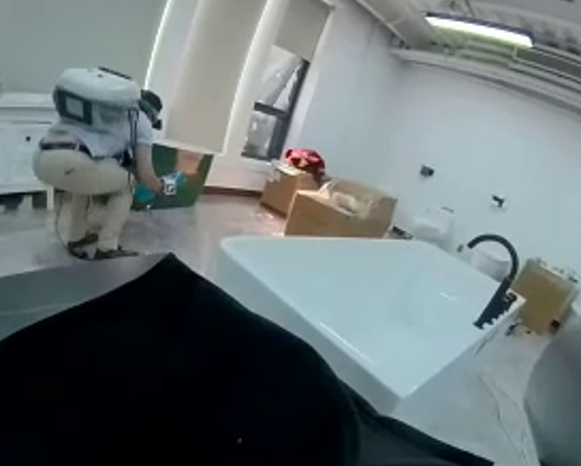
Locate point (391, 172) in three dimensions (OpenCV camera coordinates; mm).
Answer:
(1543, -1005, 5021)

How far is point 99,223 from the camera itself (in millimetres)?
1930

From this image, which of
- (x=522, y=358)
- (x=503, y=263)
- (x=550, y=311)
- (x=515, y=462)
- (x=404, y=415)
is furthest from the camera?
(x=503, y=263)

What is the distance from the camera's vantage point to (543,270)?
2.789m

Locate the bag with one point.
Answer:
[169, 402]

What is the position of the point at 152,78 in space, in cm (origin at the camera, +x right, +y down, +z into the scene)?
(-136.3, -155.5, 321.3)

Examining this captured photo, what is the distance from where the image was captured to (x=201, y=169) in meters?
3.372

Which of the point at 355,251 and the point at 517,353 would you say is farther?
the point at 517,353

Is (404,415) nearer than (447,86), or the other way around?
(404,415)

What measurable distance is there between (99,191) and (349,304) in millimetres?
1488

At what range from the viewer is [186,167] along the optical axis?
321.5cm

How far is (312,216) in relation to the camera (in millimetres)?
2855

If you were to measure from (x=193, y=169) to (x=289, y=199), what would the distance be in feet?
3.474

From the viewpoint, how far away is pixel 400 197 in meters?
4.899

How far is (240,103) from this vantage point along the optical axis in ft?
13.044

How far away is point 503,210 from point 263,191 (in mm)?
3087

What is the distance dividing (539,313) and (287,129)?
4.011m

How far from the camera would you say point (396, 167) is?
4981mm
